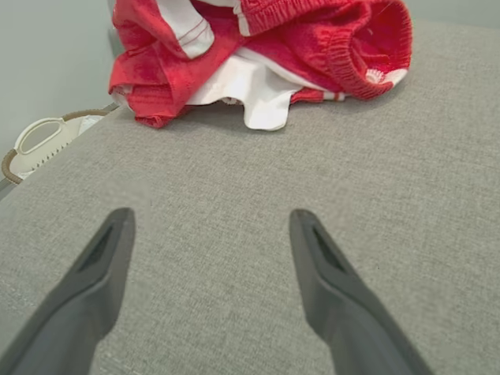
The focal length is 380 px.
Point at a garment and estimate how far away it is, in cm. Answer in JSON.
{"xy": [244, 12], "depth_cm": 25.7}
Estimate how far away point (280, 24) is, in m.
0.259
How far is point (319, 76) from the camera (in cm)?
28.3
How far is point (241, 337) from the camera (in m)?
0.182
